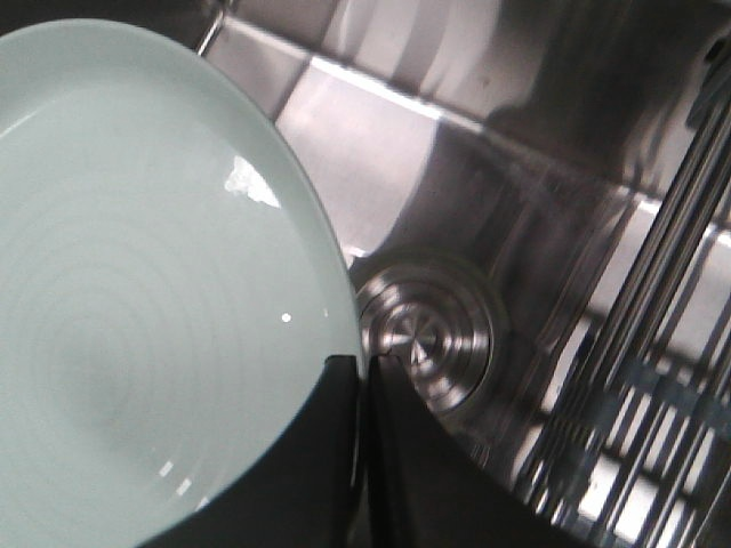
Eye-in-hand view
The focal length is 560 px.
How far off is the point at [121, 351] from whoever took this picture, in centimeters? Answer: Somewhere near 15.2cm.
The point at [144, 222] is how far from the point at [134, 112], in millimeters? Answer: Estimated: 29mm.
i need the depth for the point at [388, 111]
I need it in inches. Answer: Around 17.2in.
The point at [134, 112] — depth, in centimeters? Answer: The depth is 15.3cm.
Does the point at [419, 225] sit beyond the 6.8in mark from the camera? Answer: yes
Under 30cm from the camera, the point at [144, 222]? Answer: yes
